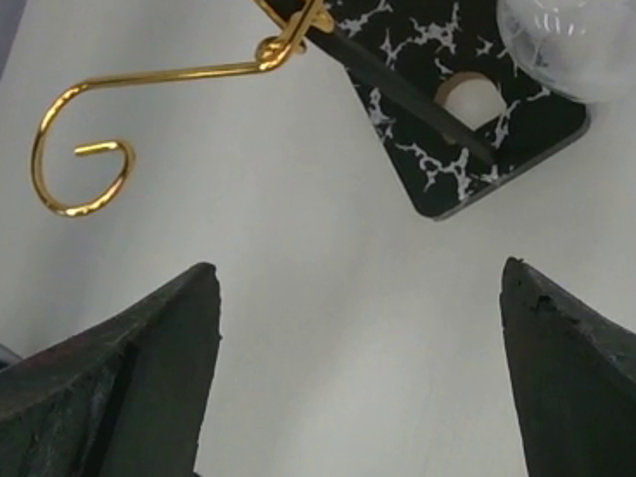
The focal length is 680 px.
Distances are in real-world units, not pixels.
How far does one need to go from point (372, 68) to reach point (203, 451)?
395 millimetres

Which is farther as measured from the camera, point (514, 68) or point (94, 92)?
point (94, 92)

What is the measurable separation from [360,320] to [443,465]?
0.394 feet

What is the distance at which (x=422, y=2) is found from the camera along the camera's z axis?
50.5 centimetres

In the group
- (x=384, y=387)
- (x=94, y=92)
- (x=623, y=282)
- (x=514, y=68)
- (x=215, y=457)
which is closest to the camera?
(x=623, y=282)

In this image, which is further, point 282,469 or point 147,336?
point 282,469

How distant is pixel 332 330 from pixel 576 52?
30.6cm

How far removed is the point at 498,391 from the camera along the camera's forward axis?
0.466 metres

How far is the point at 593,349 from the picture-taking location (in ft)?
0.305

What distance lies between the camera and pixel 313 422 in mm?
539

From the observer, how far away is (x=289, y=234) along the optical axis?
0.567 metres

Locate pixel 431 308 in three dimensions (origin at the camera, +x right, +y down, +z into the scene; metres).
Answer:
(0.083, 0.051, 0.497)

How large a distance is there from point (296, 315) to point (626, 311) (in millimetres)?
252

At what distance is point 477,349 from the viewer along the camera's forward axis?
18.74 inches

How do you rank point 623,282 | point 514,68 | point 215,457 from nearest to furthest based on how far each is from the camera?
point 623,282 → point 514,68 → point 215,457

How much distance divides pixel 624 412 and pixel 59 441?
63mm

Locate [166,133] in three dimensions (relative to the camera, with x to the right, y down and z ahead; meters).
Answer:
(-0.142, -0.100, 0.651)

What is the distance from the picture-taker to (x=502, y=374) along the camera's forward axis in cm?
46.6

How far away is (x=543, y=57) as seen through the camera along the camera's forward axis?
1.006 feet

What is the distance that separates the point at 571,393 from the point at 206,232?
533mm

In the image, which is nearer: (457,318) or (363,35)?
(457,318)

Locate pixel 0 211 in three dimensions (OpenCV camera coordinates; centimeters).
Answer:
(-34.5, -3.1, 76.8)

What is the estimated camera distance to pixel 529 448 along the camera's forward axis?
0.123 metres
